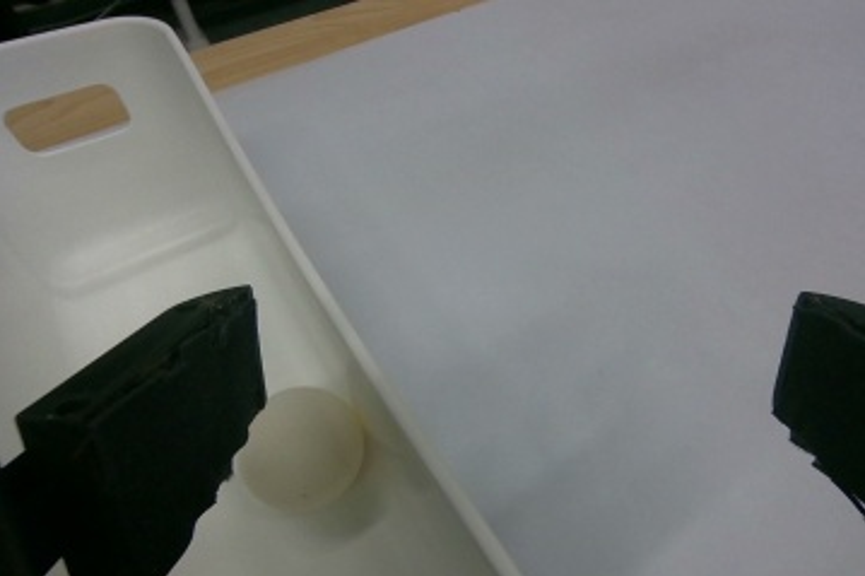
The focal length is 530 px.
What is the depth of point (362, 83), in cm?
34.3
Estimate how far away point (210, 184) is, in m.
0.257
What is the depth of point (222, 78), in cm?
38.2
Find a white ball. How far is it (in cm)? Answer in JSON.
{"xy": [302, 454], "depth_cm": 17.6}
